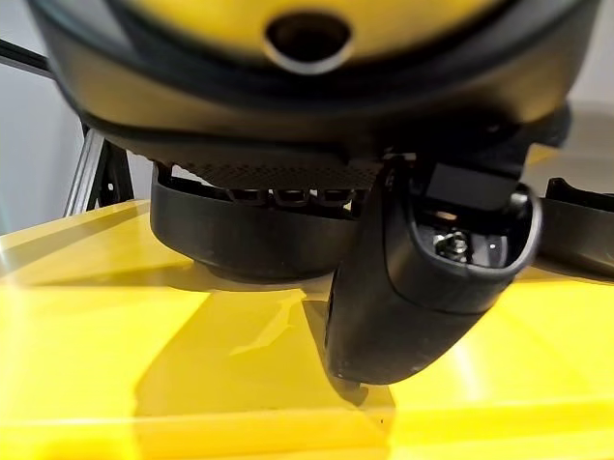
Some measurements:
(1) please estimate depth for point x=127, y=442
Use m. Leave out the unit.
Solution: 0.097
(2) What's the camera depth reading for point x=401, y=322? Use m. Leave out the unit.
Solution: 0.067
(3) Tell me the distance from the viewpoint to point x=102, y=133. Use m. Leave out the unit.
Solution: 0.066
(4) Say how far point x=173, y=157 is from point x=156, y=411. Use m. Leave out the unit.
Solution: 0.094
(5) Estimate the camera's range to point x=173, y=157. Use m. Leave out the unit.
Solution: 0.066
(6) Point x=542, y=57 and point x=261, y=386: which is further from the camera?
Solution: point x=261, y=386
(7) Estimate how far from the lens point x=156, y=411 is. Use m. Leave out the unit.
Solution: 0.106
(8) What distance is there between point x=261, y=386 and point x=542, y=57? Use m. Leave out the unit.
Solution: 0.121
